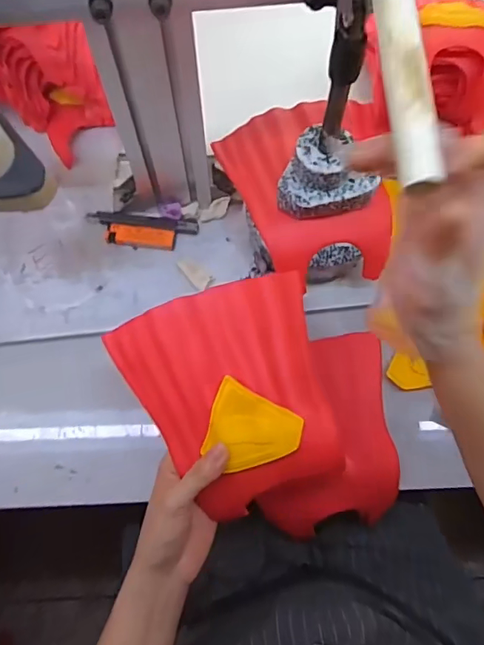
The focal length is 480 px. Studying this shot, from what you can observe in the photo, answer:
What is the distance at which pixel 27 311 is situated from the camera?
1.770 ft

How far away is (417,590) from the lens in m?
0.489

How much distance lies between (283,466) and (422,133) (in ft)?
0.884

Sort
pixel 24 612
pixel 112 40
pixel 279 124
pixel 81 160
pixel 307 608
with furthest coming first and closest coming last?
1. pixel 24 612
2. pixel 81 160
3. pixel 279 124
4. pixel 307 608
5. pixel 112 40

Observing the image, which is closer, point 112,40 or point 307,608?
point 112,40

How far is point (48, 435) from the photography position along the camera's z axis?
1.667 feet

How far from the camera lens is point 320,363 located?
50.3 centimetres

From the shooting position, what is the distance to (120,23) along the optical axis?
347 millimetres

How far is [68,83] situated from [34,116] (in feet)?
0.249

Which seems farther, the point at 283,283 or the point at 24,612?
the point at 24,612

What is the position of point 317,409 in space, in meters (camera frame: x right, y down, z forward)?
(0.064, 0.073, 0.401)

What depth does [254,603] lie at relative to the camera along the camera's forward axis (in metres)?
0.516

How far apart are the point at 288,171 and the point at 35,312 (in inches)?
12.50

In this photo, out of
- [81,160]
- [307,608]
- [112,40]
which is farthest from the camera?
[81,160]

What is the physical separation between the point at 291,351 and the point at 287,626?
25.8 cm

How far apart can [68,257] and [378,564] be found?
0.485 meters

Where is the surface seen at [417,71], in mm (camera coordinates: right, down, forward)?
(82, -118, 223)

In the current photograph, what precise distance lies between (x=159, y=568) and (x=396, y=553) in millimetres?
272

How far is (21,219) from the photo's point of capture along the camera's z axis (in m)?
0.577

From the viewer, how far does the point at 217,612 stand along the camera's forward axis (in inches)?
19.82

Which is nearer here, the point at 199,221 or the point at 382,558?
the point at 382,558

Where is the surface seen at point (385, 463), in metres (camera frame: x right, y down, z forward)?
(0.144, 0.141, 0.477)

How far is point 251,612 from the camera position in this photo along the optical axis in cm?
51.4
